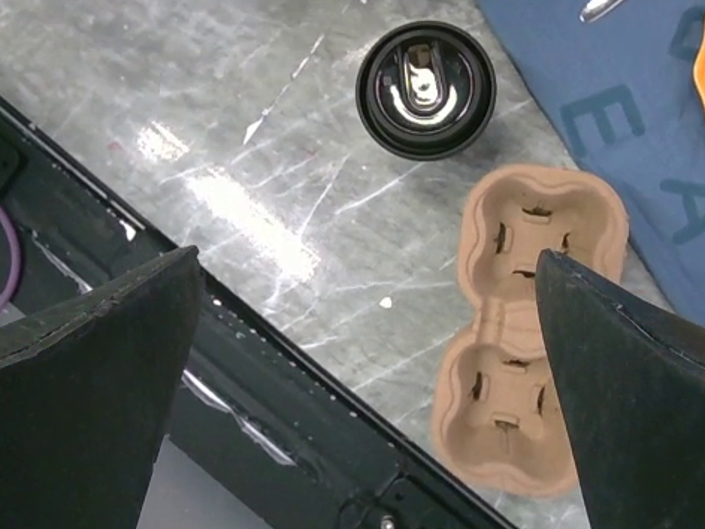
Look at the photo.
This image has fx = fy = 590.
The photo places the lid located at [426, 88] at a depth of 14.3 inches.
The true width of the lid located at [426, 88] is 3.4 inches.
